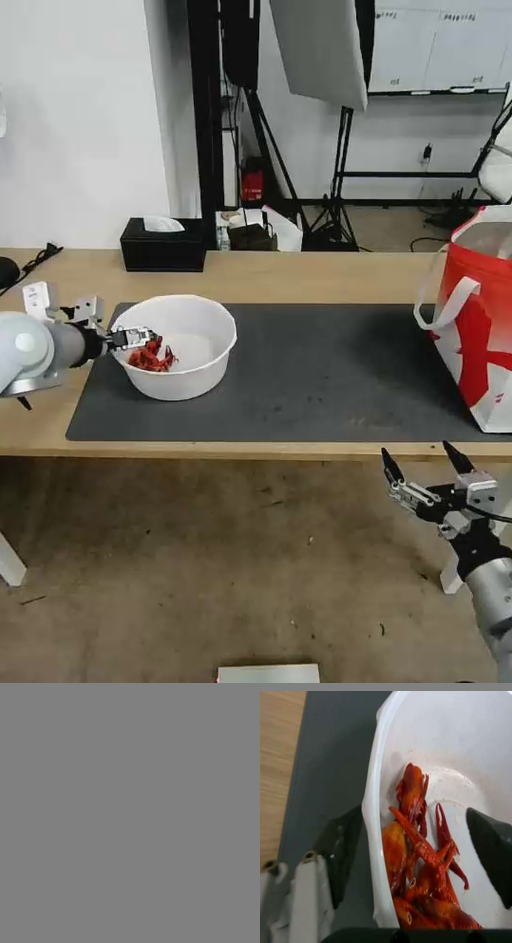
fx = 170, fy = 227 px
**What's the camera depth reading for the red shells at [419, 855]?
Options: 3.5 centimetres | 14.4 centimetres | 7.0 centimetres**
14.4 centimetres

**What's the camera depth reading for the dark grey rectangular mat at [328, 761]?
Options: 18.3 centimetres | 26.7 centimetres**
18.3 centimetres

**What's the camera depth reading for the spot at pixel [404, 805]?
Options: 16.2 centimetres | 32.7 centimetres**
16.2 centimetres

